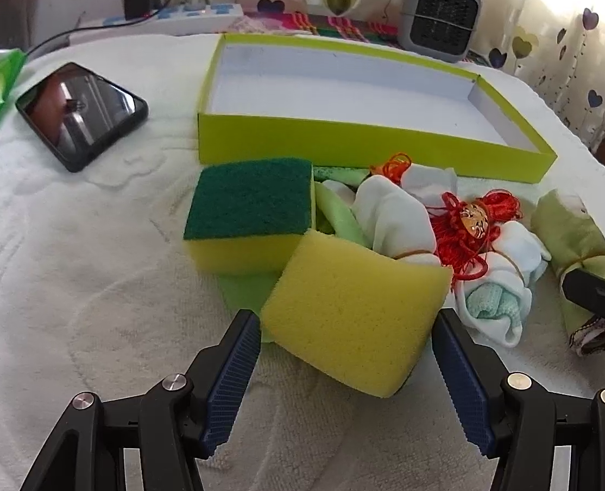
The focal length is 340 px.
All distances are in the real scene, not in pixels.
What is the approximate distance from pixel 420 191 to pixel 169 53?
294 millimetres

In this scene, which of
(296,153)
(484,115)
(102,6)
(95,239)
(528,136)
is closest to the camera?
(95,239)

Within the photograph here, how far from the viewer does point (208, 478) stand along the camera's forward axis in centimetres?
10.1

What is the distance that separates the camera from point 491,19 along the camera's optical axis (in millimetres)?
459

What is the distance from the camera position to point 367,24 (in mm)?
483

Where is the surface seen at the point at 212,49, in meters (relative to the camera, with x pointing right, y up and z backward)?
(-0.103, 0.206, -0.305)

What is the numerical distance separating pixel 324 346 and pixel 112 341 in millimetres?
94

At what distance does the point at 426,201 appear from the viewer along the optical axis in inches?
6.64

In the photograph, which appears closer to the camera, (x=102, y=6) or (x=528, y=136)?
(x=528, y=136)

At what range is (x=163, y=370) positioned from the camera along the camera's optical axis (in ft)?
0.409

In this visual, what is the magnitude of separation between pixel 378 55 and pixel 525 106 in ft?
0.808

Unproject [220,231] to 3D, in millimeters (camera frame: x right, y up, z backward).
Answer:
(-33, 5, -134)

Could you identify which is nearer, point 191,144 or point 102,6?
point 191,144

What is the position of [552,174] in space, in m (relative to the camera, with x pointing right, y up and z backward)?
(0.246, 0.069, -0.258)

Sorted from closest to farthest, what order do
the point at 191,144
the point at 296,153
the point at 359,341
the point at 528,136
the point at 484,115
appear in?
1. the point at 359,341
2. the point at 296,153
3. the point at 191,144
4. the point at 528,136
5. the point at 484,115

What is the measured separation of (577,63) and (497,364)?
994mm

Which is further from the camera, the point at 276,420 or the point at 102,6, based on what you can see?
the point at 102,6

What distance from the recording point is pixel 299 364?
0.135 meters

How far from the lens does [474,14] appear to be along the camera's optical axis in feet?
1.154

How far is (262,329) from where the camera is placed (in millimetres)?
121

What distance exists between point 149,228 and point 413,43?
17.08 inches

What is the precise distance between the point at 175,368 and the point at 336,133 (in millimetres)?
143

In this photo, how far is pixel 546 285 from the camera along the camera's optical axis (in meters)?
0.174
